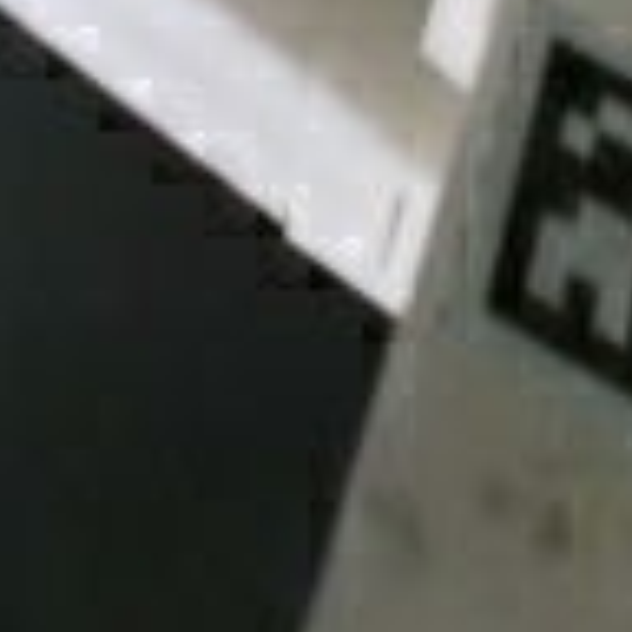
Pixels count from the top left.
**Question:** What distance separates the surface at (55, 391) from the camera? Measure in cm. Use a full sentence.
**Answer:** From the lens, the surface at (55, 391) is about 27.6 centimetres away.

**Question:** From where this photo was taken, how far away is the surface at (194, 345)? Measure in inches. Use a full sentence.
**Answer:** The range from the camera to the surface at (194, 345) is 9.6 inches.

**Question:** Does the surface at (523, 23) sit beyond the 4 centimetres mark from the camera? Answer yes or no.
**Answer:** yes

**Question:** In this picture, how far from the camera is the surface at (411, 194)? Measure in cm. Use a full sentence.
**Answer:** The estimated depth of the surface at (411, 194) from the camera is 15.2 centimetres.

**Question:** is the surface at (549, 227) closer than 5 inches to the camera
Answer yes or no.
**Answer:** yes

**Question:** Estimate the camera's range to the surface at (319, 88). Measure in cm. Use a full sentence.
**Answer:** Relative to the camera, the surface at (319, 88) sits at a depth of 15.0 centimetres.

